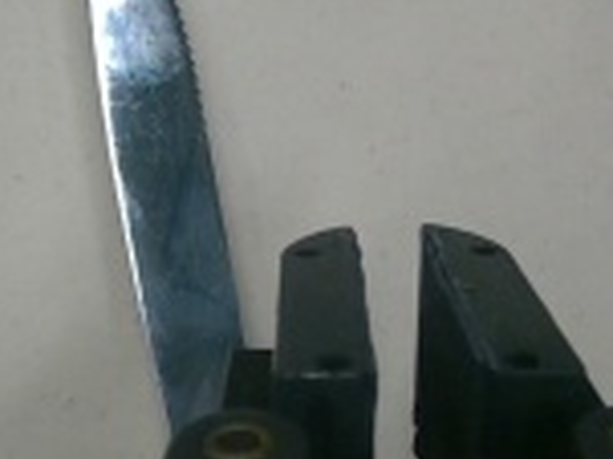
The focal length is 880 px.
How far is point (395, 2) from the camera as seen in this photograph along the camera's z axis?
0.525 feet

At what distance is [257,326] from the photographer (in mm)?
134

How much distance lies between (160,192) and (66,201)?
0.046ft

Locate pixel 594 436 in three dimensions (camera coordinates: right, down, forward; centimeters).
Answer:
(2.3, 1.7, 7.0)

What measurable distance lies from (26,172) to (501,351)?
85mm

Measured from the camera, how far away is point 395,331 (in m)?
0.128

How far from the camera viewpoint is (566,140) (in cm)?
15.8

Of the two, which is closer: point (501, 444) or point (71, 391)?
point (501, 444)

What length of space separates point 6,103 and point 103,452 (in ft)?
0.183

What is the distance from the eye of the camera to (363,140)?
14.9cm

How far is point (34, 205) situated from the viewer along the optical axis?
0.133m

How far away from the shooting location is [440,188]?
5.89 inches

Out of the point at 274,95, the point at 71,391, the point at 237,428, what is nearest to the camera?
the point at 237,428

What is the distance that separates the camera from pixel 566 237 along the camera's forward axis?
15.2 centimetres

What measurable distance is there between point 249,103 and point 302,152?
12 millimetres

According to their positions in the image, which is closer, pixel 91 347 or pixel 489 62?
pixel 91 347

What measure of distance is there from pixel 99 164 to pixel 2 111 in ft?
0.056

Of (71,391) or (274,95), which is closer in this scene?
(71,391)

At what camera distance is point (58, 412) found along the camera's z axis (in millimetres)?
125

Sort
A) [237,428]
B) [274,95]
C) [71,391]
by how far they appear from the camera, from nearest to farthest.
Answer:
[237,428] → [71,391] → [274,95]

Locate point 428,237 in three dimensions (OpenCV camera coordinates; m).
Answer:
(0.014, 0.001, 0.099)

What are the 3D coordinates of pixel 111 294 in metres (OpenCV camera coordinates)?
(-0.029, 0.010, 0.132)
